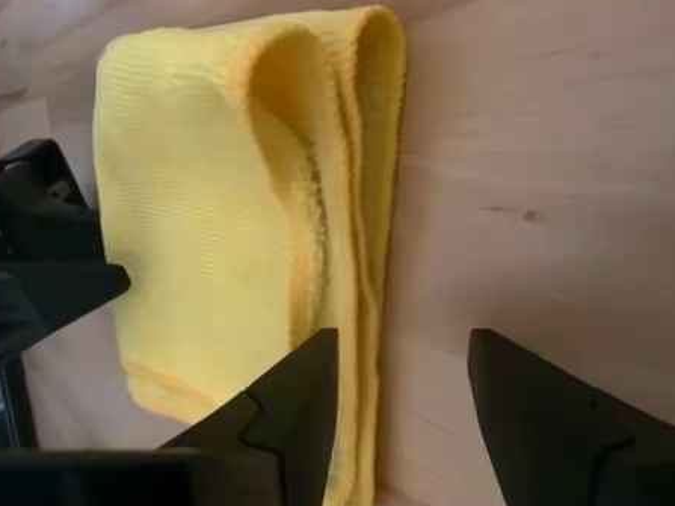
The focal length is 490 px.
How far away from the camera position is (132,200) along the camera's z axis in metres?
0.190

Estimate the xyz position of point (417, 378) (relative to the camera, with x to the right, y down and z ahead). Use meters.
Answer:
(0.021, 0.033, 0.127)

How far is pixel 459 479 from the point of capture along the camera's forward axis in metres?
0.122

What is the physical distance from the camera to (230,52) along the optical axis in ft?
0.379

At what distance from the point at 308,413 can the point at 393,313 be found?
6.3cm

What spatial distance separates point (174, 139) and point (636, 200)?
0.429ft

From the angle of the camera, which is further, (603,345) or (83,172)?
(83,172)

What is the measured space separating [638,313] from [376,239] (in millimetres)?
61

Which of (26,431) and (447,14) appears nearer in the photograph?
(447,14)

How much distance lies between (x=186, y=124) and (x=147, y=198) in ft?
0.150

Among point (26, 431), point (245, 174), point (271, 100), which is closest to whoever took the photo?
point (271, 100)

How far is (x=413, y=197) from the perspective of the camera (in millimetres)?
119

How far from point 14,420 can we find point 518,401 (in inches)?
28.87

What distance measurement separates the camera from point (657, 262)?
8.1cm

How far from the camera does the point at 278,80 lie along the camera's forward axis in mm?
114

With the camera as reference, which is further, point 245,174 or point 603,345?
point 245,174

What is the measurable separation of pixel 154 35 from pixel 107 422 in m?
0.305

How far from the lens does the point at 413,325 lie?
4.95 inches

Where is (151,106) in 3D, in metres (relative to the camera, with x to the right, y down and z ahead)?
(-0.058, -0.046, 0.157)

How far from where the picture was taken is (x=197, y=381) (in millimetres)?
189

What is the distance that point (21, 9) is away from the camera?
1.141ft

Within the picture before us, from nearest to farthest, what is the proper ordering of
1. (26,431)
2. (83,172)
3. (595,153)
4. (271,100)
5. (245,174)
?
(595,153)
(271,100)
(245,174)
(83,172)
(26,431)

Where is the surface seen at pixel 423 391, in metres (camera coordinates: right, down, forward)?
(0.023, 0.037, 0.127)
